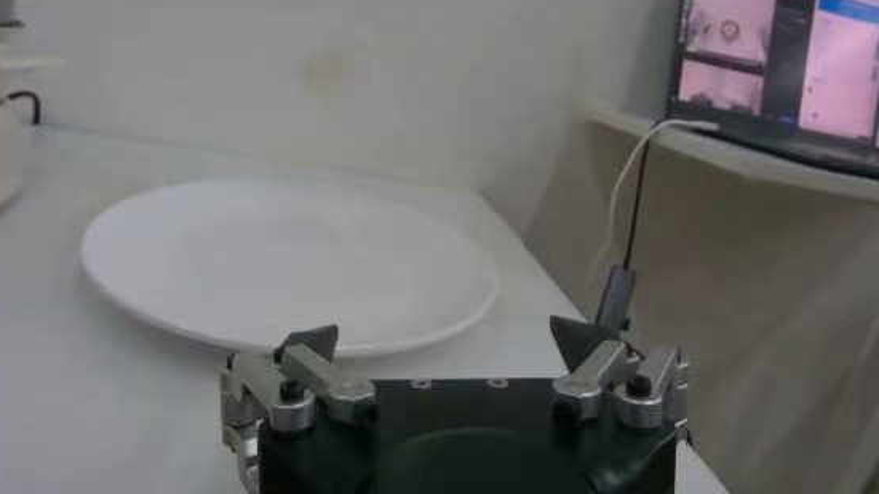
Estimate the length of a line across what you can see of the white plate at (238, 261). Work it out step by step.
Real span ≈ 29.3 cm
Opposite edges: (81, 254), (498, 280)
Span in pixels = √((498 − 81)² + (280 − 254)²) = 418 px
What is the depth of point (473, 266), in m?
0.45
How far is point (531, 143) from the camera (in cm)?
80.0
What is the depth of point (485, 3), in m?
0.73
